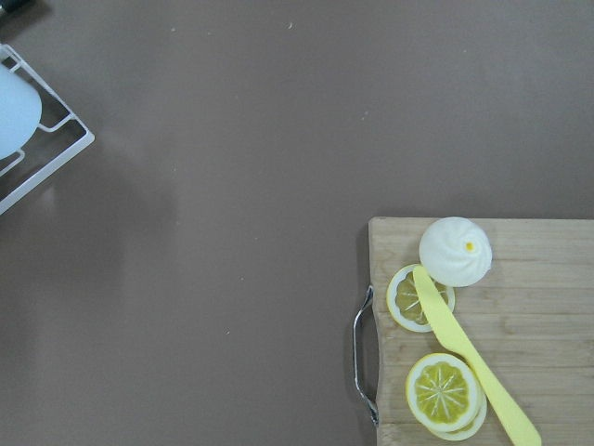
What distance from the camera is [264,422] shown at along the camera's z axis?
0.360 metres

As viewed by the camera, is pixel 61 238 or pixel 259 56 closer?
pixel 61 238

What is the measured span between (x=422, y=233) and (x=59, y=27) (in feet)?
1.344

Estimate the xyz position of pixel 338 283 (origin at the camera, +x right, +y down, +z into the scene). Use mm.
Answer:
(37, 52, 387)

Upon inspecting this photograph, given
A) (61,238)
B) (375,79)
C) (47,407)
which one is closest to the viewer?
(47,407)

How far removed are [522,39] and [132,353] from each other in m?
0.489

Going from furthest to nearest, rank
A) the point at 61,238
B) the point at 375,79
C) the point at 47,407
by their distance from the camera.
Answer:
the point at 375,79, the point at 61,238, the point at 47,407

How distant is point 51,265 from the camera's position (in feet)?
1.253

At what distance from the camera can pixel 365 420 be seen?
14.28 inches

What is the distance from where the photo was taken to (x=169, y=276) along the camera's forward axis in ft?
1.258

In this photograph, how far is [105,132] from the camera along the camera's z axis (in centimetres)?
41.0

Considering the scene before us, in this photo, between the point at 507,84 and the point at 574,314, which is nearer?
the point at 574,314

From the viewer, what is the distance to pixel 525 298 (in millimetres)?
377

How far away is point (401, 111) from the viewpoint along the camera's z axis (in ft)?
1.396

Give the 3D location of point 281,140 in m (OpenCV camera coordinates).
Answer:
(-0.015, -0.081, 0.415)

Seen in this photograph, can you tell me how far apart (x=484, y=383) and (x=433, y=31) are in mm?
343

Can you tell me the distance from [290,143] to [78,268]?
0.222 meters

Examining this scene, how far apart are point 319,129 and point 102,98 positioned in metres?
0.212

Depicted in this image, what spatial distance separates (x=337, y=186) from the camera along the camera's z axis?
0.407m

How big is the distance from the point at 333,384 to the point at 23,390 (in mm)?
260

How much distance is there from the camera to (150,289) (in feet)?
1.248

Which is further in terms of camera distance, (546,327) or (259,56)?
(259,56)

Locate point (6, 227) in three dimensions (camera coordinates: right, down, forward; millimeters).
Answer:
(-262, 1, 388)
